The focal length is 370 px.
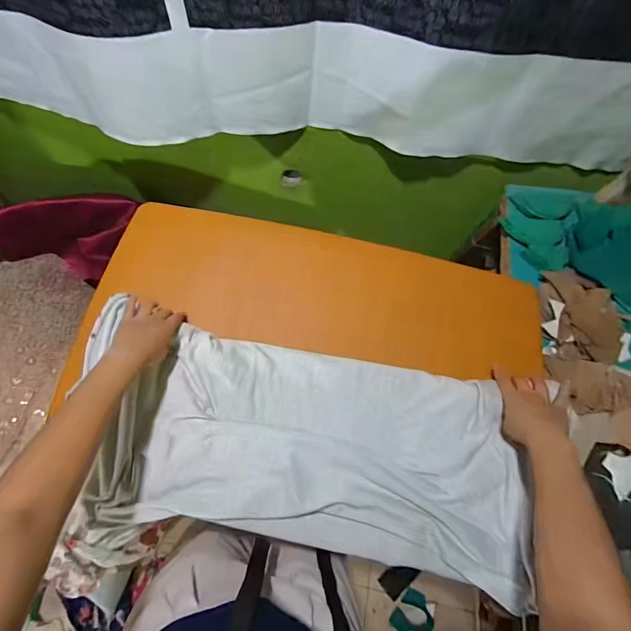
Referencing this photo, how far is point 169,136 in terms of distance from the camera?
80.9 centimetres

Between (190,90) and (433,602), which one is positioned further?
(433,602)

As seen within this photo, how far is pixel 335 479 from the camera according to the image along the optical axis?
0.525m

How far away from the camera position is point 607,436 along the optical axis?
69.0 centimetres

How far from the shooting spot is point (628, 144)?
0.803 meters

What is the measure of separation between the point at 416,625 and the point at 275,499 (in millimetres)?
977

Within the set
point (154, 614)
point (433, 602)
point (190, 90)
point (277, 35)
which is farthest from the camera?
point (433, 602)

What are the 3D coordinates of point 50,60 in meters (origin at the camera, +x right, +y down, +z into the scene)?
(-0.575, -0.551, 0.739)

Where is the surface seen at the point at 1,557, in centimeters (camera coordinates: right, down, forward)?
(-23.3, 18.0, 25.1)

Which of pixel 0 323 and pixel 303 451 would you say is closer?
pixel 303 451

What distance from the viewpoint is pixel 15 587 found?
247mm

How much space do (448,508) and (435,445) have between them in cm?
8.3

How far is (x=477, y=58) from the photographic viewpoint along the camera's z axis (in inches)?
26.47

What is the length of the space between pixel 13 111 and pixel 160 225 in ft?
2.830

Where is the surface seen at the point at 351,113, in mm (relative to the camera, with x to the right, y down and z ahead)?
(72, -431, 792)

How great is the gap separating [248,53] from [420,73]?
12.67 inches

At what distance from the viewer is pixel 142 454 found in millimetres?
500

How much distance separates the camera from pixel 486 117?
0.771m

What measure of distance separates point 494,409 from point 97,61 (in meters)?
0.994

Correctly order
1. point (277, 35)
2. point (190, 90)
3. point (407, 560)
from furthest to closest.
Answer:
point (190, 90), point (277, 35), point (407, 560)

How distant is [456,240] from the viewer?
3.922 feet

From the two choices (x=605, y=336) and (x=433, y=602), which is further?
(x=433, y=602)

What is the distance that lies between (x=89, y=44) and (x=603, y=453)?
1244 mm
